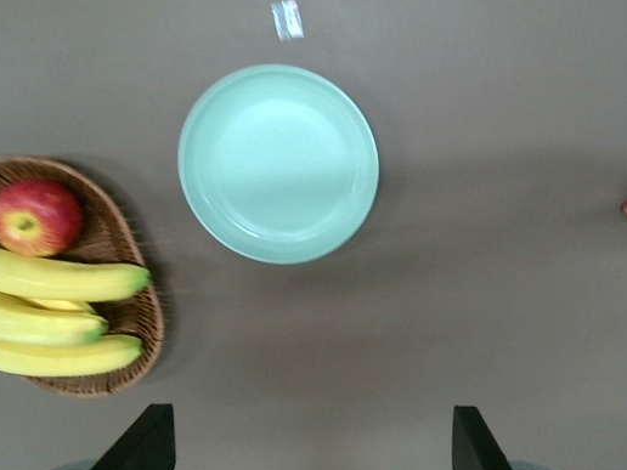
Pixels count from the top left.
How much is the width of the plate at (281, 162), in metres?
~0.200 m.
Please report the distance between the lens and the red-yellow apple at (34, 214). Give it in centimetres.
~44.0 cm.
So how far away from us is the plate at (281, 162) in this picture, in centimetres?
~48.7 cm.
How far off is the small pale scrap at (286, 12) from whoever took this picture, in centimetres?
~44.9 cm.
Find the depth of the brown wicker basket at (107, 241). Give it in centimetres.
~51.1 cm.
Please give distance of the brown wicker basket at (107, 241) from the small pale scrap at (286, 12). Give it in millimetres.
~305 mm.
